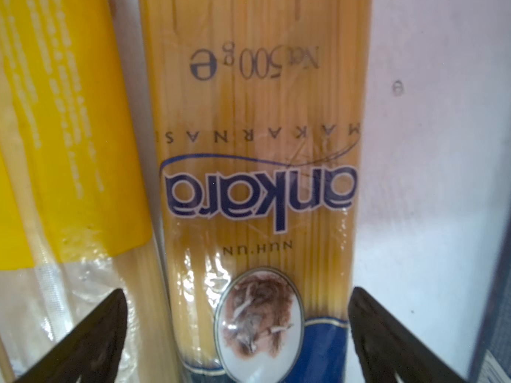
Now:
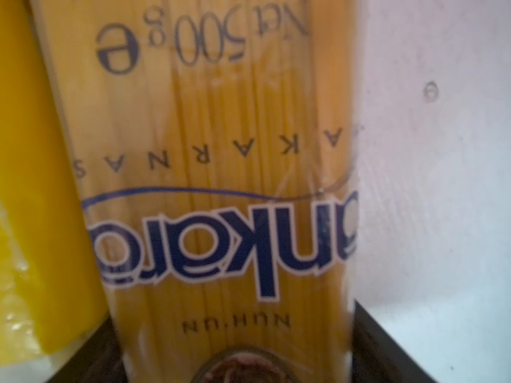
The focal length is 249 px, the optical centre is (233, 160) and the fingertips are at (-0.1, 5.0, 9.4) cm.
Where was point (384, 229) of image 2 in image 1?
[362, 192]
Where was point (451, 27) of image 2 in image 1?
[414, 41]
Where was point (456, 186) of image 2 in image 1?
[415, 161]
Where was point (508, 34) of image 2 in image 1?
[455, 48]
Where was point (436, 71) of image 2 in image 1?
[402, 73]
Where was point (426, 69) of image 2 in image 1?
[395, 71]
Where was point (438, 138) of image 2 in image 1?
[402, 123]
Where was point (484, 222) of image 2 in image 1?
[437, 191]
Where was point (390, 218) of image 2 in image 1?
[366, 184]
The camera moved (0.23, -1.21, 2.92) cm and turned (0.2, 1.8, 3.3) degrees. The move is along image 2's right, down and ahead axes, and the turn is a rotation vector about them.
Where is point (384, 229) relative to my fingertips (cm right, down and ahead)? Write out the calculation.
In image 1: (362, 192)
Lens distortion: small
Without the rotation = (362, 192) rotated by (-0.2, -1.8, -3.3) degrees = (354, 185)
Parallax in y = 185 − 229 = -44 px
Pixels from centre = 185 − 160 = 25 px
Depth = (focal length × move down − pixels from centre × move ahead) / parallax = (249 × (-1.21) − 25 × 2.92) / (-44) = (-301.29 − 73) / (-44) = -374.29 / (-44) = 8.5 cm
Right of the camera ≈ 5.2 cm
Down from the camera ≈ 2.2 cm
Offset = (right, down, depth) − fingertips = (5.2, 2.2, 8.5) − (-0.1, 5.0, 9.4) = (5.3, -2.8, -0.9) cm
Between the fingers? no
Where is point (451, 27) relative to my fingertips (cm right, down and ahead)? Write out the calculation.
In image 1: (414, 41)
Lens distortion: small
Without the rotation = (414, 41) rotated by (-0.2, -1.8, -3.3) degrees = (395, 35)
Parallax in x = 395 − 451 = -56 px
Pixels from centre = 395 − 233 = 162 px
Depth = (focal length × move right − pixels from centre × move ahead) / parallax = (249 × 0.23 − 162 × 2.92) / (-56) = (57.27 − 473.04) / (-56) = -415.77 / (-56) = 7.4 cm
Right of the camera ≈ 6.5 cm
Down from the camera ≈ -3.7 cm
Offset = (right, down, depth) − fingertips = (6.5, -3.7, 7.4) − (-0.1, 5.0, 9.4) = (6.6, -8.7, -2.0) cm
Between the fingers? no
